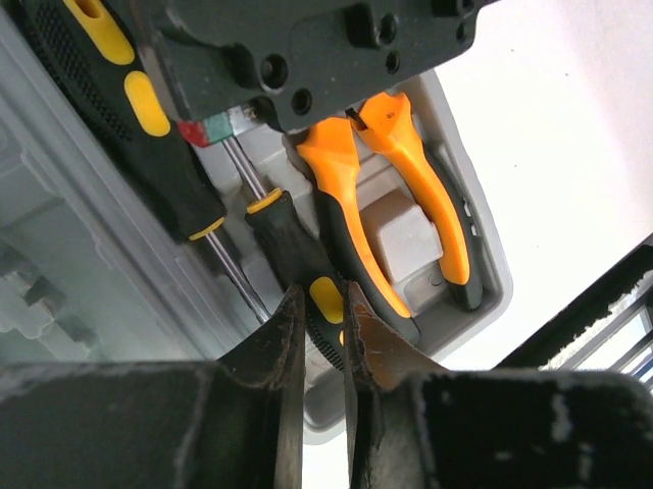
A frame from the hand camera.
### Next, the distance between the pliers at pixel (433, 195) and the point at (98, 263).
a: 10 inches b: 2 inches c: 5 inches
c

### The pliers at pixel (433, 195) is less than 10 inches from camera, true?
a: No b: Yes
b

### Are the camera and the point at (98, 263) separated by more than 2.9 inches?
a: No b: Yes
b

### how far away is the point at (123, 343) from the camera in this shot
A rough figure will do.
6 inches.

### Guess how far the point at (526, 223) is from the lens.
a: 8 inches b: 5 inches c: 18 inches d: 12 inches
a

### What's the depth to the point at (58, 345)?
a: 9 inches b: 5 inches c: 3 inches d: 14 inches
b

